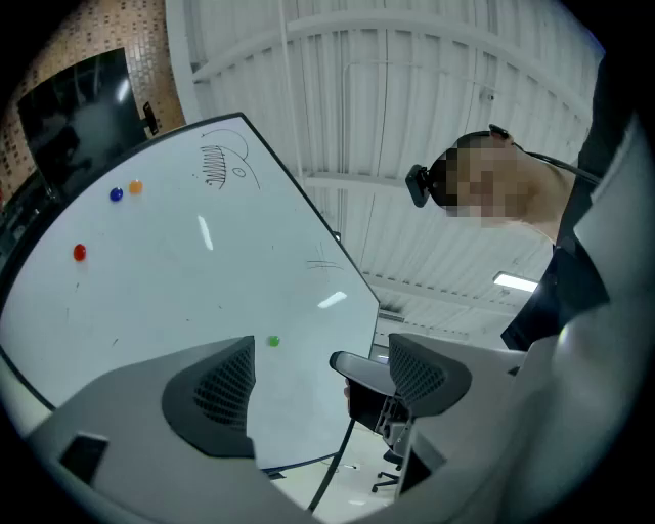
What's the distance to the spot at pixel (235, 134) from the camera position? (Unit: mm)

345 millimetres, roughly.

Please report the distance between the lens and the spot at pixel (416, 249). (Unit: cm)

Approximately 195.5 centimetres.

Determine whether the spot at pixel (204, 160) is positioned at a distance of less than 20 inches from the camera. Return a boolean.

true

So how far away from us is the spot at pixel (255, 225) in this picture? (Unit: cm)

The depth is 37.8 centimetres.

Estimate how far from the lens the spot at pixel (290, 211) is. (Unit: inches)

The spot at pixel (290, 211) sits about 19.0 inches away.

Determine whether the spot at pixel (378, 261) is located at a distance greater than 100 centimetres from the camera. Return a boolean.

true

